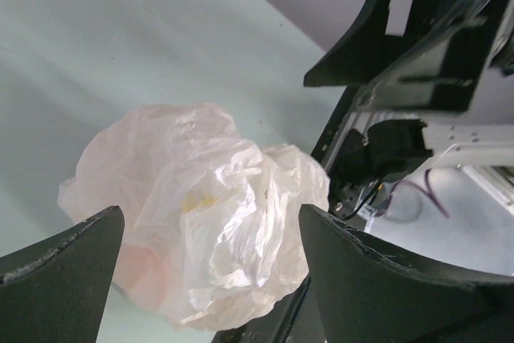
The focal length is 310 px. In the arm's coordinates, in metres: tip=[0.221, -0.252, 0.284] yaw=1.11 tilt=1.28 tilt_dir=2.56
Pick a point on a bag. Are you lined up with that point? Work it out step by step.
Bag: pixel (194, 207)
Spot straight below the gripper: (164, 244)
Gap right in the picture ≈ 0.013 m
Gap up in the picture ≈ 0.022 m
Picture right, in the arm's axes = (cos(yaw), sin(yaw)) = (cos(1.11), sin(1.11)) = (0.445, 0.896)
Picture up, in the arm's axes = (-sin(yaw), cos(yaw)) = (-0.896, 0.445)
Move = gap right · picture right + gap up · picture up = 0.013 · (0.445, 0.896) + 0.022 · (-0.896, 0.445) = (-0.014, 0.021) m
Target = tip + move = (0.221, -0.252) + (-0.014, 0.021) = (0.207, -0.231) m
Distance to move = √((-0.014)² + 0.021²) = 0.025 m
Lined up (within 0.02 m)? 0.025 ≥ 0.02, so no
